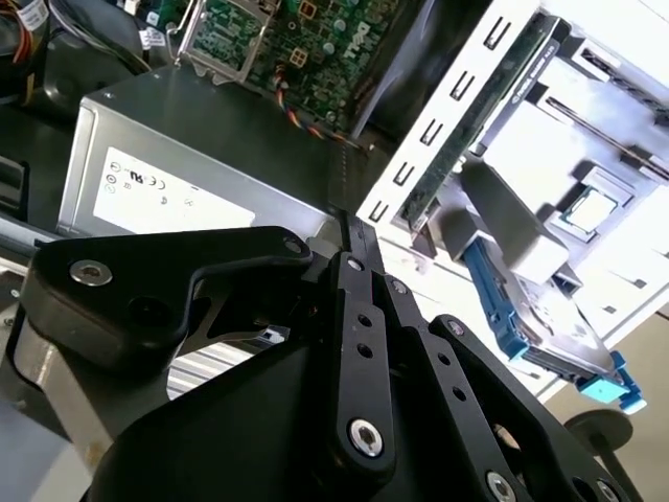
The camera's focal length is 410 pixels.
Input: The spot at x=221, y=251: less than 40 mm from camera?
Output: no
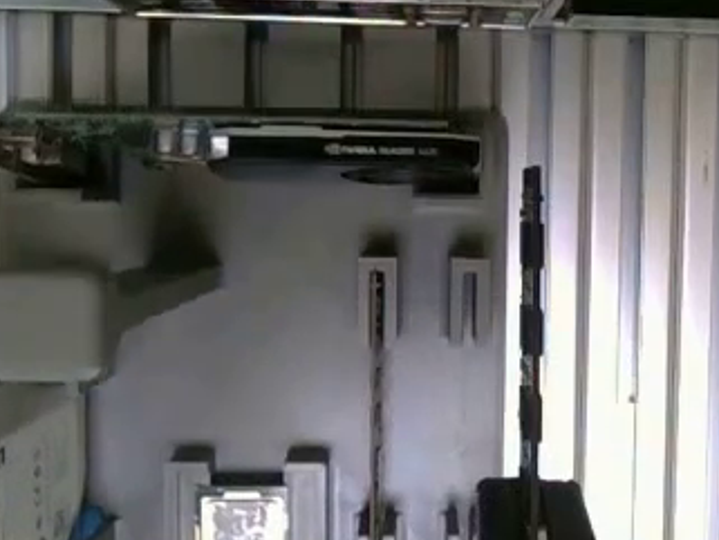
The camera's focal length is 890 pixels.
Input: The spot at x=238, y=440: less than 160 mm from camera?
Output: no
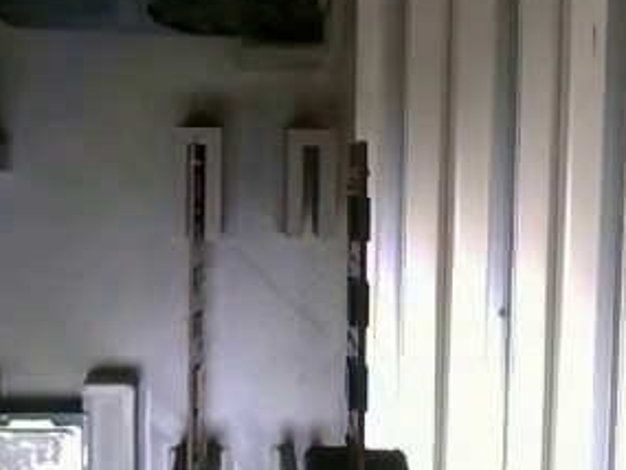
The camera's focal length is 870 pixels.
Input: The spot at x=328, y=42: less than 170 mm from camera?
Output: no
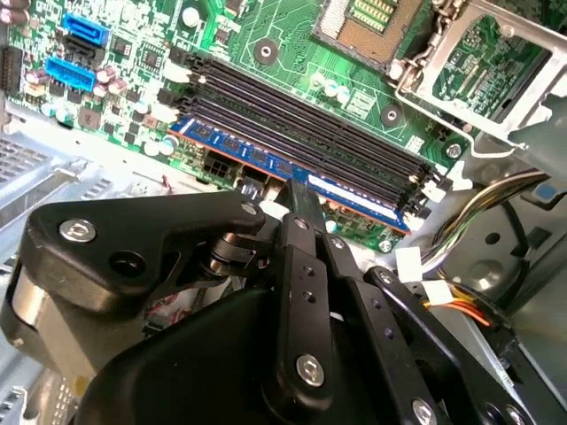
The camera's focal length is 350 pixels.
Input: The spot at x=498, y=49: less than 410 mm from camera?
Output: yes
